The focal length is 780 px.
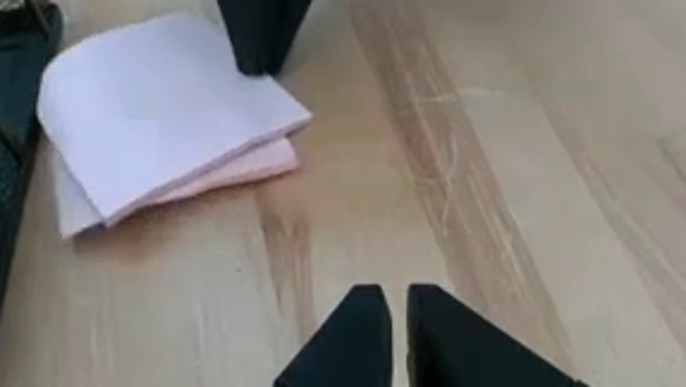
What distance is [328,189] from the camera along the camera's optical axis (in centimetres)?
23.4

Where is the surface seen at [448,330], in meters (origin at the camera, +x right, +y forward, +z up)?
(0.012, 0.089, -0.016)

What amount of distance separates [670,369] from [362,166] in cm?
10.2

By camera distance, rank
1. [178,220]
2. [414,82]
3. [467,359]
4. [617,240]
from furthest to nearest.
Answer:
[414,82]
[178,220]
[617,240]
[467,359]

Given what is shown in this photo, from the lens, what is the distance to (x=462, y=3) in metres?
0.282

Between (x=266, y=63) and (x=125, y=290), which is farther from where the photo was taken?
(x=266, y=63)

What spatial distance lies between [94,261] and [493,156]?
0.123m

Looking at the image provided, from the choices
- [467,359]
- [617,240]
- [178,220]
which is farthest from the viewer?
[178,220]

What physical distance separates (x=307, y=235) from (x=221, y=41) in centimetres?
9.6

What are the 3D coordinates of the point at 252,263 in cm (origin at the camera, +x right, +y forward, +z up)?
(-2.6, 22.0, -2.0)

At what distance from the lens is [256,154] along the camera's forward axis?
0.244m

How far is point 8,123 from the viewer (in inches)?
10.34

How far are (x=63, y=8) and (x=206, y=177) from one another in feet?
0.403

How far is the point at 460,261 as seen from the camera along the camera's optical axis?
0.695ft

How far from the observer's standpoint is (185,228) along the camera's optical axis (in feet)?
0.759

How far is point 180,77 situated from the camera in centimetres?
26.8

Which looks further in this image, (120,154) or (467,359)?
(120,154)

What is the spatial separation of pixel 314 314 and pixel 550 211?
2.84 inches

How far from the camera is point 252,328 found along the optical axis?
20.7 centimetres

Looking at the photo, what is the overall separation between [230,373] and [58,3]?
0.191 meters

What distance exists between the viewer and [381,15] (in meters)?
0.283

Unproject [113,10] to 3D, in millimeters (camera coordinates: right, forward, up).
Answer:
(-92, 305, 73)

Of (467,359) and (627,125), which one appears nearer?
(467,359)
